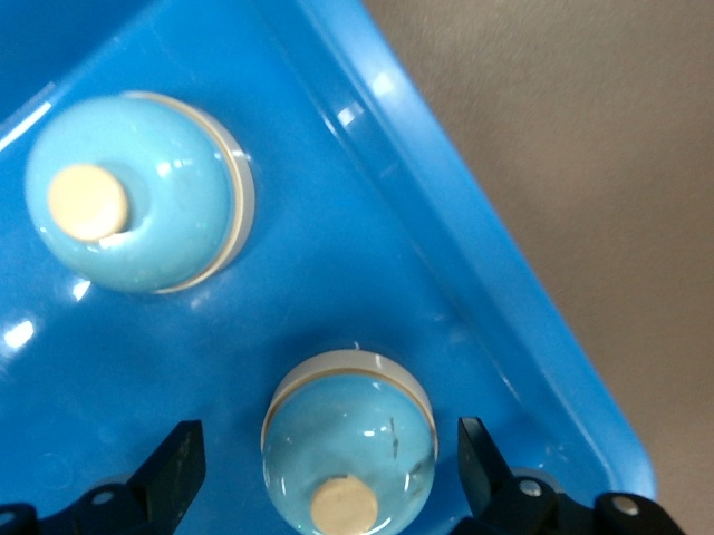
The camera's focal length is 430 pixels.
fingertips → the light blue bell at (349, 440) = 35mm
